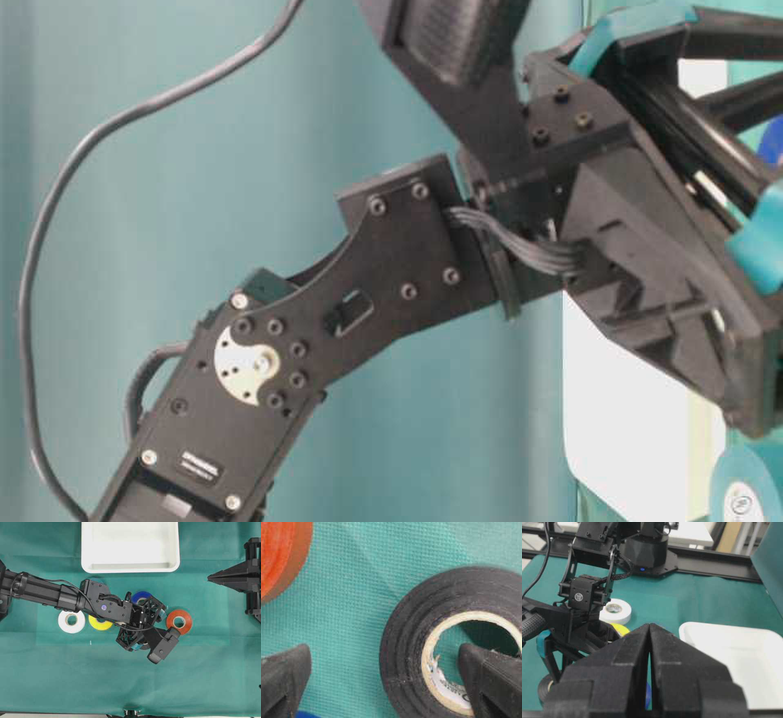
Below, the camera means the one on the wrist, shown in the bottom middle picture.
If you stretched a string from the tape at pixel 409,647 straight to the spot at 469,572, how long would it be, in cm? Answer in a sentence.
Measured point to point, the tape at pixel 409,647 and the spot at 469,572 are 3.3 centimeters apart.
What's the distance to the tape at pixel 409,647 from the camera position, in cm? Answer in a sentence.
The estimated depth of the tape at pixel 409,647 from the camera is 15.8 centimeters.
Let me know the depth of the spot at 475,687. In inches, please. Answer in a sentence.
The camera is separated from the spot at 475,687 by 5.6 inches.
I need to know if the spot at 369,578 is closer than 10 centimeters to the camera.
No
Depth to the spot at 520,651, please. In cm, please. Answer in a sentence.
The spot at 520,651 is at a depth of 15.5 centimeters.
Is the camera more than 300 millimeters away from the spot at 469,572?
No
